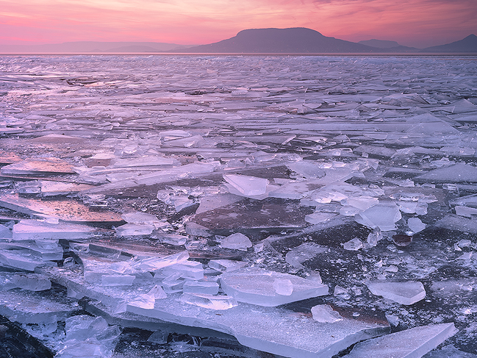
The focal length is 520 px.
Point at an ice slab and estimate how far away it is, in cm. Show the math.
Location: (267, 328)
Endpoints: (127, 307), (378, 331)
Apparent size = sqrt((378 - 127)^2 + (331 - 307)^2) = 252 px
Actual size ≈ 100.5 cm
Depth = focal length * actual size / apparent size = 520 * 100.5 / 252 = 207.4 cm
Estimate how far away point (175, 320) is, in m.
2.134
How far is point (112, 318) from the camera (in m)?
2.197
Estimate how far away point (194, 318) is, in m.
2.112
